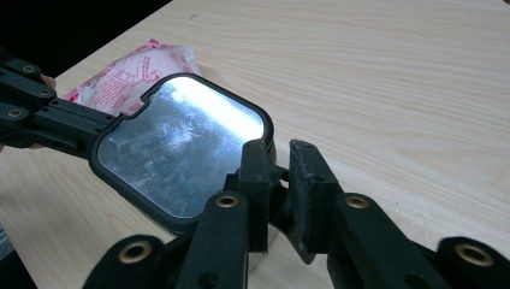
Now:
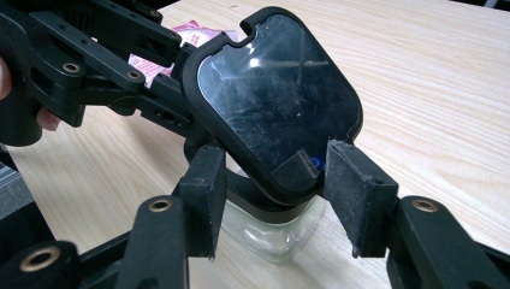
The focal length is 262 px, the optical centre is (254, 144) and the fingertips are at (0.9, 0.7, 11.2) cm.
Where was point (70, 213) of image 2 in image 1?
[46, 254]
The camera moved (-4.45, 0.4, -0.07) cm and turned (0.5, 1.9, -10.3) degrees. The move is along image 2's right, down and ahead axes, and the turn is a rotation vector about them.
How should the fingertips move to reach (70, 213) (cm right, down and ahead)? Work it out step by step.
Match in image 1: (46, 254)
Lens distortion: small
Corrected for the turn = (46, 254) rotated by (-0.5, -1.9, 10.3) degrees = (14, 219)
Shift in x = 14 − 70 = -56 px
Pixels from centre = 14 − 254 = -240 px
Depth = (focal length × move right − pixels from centre × move ahead) ÷ shift = (262 × (-4.45) − (-240) × (-0.07)) ÷ (-56) = (-1165.9 − 16.8) ÷ (-56) = -1182.7 ÷ (-56) = 21.1 cm
Right of the camera ≈ -15.0 cm
Down from the camera ≈ 5.7 cm
From the fingertips = (right, down, depth) − fingertips = (-15.0, 5.7, 21.1) − (0.9, 0.7, 11.2) = (-15.9, 5.0, 9.9) cm
Between the fingers? no
